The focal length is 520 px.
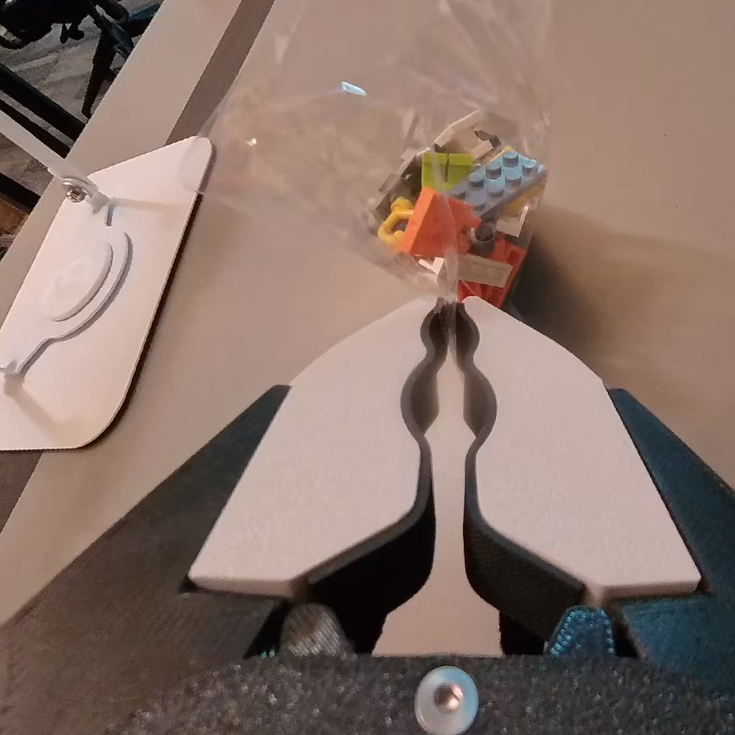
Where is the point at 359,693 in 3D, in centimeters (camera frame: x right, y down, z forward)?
(0.0, 3.0, 5.2)

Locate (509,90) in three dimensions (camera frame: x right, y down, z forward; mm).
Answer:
(73, -137, 242)

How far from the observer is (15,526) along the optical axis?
333 millimetres

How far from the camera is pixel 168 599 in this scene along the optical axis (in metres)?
0.067

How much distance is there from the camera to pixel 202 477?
0.271ft

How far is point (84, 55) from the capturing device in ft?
9.833

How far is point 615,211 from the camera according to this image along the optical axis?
7.63 inches

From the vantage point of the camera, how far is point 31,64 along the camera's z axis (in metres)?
3.405

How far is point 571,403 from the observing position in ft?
0.285

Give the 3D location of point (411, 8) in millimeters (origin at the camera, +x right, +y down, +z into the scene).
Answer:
(33, -231, 324)

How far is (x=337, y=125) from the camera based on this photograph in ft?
0.421

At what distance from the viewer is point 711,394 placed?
0.152 m
